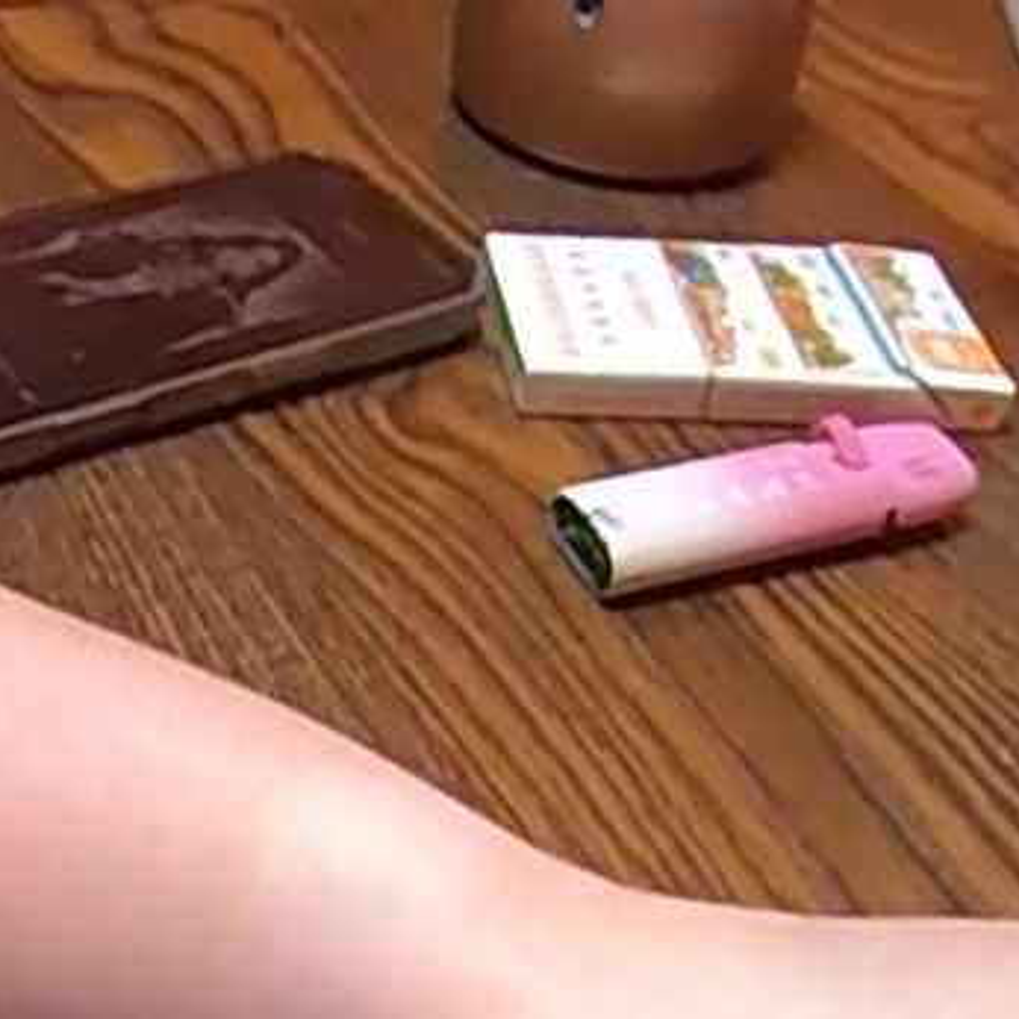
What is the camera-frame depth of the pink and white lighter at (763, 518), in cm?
35.8
